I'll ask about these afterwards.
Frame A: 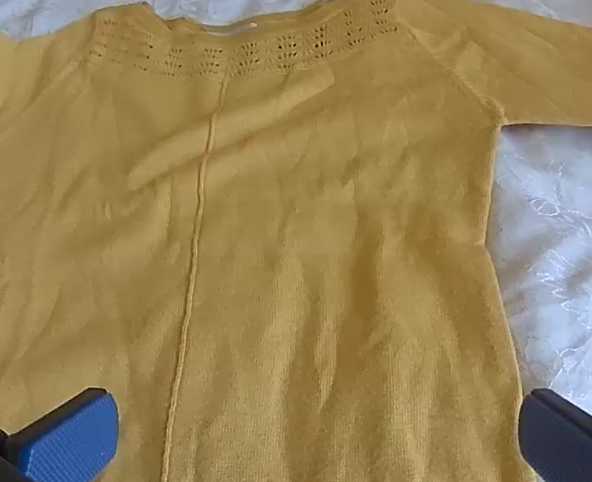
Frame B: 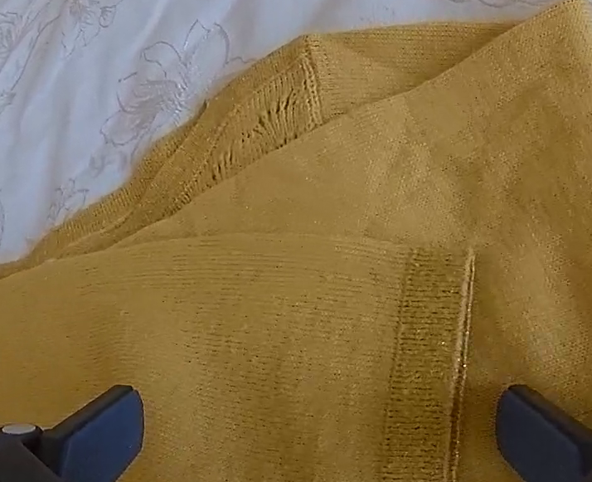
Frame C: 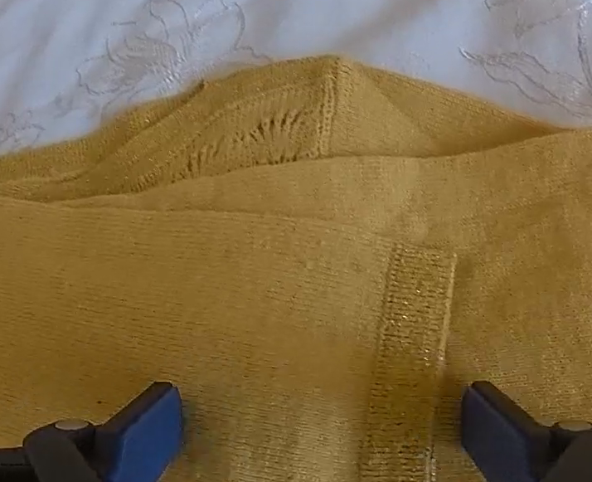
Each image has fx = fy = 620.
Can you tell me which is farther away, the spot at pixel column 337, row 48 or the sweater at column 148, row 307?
The spot at pixel column 337, row 48
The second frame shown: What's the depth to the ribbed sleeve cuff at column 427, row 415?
Approx. 14.6 cm
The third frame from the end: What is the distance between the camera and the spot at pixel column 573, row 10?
Approx. 49.4 cm
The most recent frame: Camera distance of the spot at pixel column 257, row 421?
Approx. 14.9 cm
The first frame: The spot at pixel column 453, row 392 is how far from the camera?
Approx. 31.3 cm
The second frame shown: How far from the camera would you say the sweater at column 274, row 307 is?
Approx. 17.5 cm
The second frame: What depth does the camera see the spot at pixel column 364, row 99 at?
Approx. 18.7 cm
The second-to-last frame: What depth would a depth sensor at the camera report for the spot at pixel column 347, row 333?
Approx. 16.3 cm
